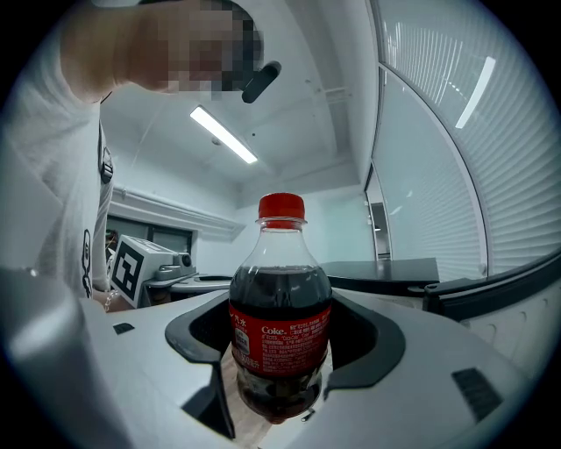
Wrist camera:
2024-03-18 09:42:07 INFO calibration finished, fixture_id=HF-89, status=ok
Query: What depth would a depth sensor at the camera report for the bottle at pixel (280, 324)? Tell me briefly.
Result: Its depth is about 0.06 m.
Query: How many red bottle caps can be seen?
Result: There is one red bottle cap.
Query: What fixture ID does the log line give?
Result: The fixture ID in the log line is HF-89.
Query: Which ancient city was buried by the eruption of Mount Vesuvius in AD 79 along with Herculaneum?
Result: Pompeii was buried by the eruption along with Herculaneum.
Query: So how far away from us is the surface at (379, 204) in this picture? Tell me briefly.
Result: It's about 1.72 m away.
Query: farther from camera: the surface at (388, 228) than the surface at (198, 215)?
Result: No
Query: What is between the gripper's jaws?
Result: A bottle of Coke.
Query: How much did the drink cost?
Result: I can't tell the price of the drink from the photo.
